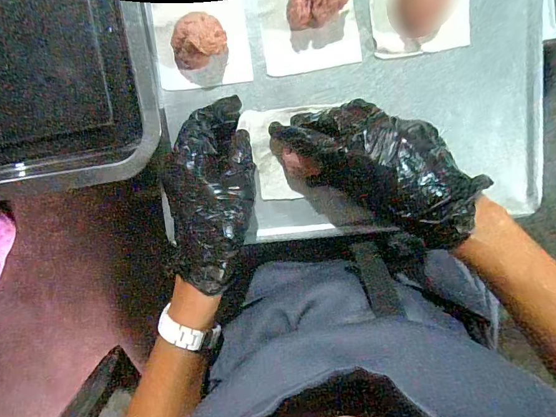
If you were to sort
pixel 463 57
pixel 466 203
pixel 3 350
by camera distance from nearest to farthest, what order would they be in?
pixel 466 203
pixel 463 57
pixel 3 350

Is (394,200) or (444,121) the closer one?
(394,200)

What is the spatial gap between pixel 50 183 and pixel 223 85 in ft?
2.789

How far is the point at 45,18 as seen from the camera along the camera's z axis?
0.547 metres

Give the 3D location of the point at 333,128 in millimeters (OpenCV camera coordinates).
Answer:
(40, -60, 285)

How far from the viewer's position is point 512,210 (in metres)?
0.347

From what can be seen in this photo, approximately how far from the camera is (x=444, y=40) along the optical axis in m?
0.326

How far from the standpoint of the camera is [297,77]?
329mm

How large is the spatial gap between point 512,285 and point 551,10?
0.231m

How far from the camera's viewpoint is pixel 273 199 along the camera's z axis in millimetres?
341

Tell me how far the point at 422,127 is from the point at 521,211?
0.454 feet

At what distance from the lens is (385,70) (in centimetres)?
33.1

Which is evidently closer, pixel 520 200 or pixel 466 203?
pixel 466 203

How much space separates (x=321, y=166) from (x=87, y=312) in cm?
106.8

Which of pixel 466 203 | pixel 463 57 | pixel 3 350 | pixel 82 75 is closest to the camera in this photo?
pixel 466 203

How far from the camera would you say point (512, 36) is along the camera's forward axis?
0.331 m

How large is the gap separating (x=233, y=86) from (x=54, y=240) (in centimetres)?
94.1

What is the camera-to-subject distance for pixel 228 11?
1.049ft

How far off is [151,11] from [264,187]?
0.182m

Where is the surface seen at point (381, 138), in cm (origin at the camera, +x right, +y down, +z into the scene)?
(7.0, -4.9, 26.8)

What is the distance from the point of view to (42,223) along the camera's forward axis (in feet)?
3.232

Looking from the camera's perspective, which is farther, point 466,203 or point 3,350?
point 3,350

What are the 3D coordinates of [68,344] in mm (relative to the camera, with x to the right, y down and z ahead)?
(-648, 420, 1091)
